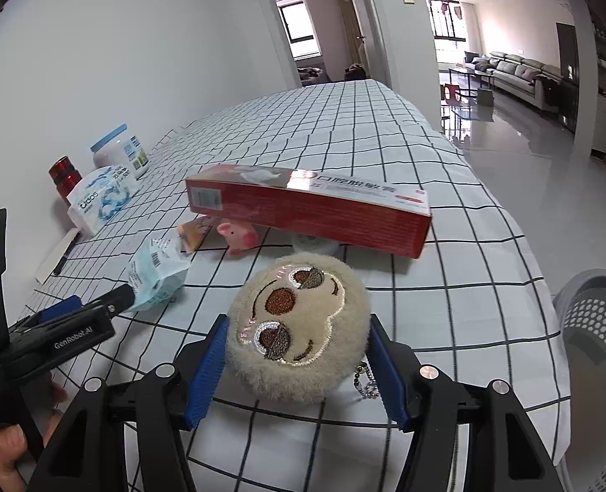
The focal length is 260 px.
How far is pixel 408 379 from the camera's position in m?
0.069

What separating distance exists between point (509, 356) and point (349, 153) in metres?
0.312

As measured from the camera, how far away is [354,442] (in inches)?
4.21

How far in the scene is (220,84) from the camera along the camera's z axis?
130.2 centimetres

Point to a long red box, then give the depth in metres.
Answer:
[307,209], 0.188 metres

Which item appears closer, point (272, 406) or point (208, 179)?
point (272, 406)

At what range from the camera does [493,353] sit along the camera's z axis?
118 mm

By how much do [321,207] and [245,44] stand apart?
220.5 centimetres

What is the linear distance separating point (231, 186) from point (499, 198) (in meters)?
1.699

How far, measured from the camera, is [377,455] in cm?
9.8

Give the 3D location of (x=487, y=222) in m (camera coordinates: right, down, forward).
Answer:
(0.171, -0.024, 0.196)

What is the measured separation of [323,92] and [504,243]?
782 mm

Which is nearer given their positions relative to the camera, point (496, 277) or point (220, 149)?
point (496, 277)

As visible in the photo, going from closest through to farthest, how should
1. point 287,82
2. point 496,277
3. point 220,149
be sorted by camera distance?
point 496,277 < point 220,149 < point 287,82

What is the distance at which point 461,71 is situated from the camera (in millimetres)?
3584

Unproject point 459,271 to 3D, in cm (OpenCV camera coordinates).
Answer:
(11.7, 1.8, 16.8)

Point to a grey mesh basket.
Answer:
[590,353]

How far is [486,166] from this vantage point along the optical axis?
154.8cm

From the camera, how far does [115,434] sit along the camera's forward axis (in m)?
0.047
